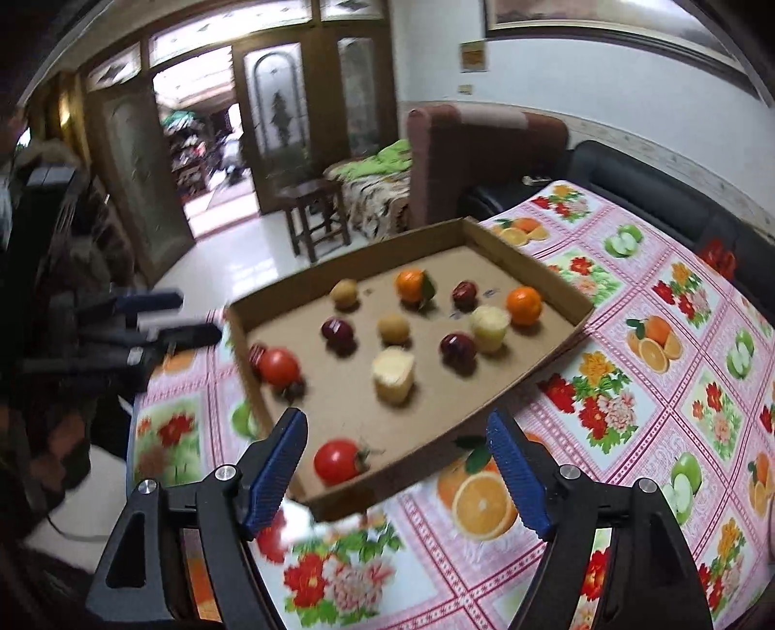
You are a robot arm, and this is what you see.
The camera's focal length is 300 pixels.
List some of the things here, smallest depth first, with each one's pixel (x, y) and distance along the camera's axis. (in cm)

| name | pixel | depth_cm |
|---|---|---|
| red tomato | [337, 461] | 16.6 |
| pale yellow fruit piece | [393, 369] | 21.3 |
| red tomato | [279, 367] | 21.7 |
| small brown round fruit | [458, 350] | 23.1 |
| pale yellow fruit piece | [489, 324] | 23.3 |
| small brown round fruit | [339, 334] | 25.0 |
| small brown round fruit | [394, 329] | 25.0 |
| small brown round fruit | [464, 296] | 28.0 |
| small brown round fruit | [344, 295] | 28.5 |
| shallow cardboard box | [327, 313] | 29.6 |
| brown wooden stool | [328, 193] | 173.0 |
| green cloth | [396, 157] | 203.6 |

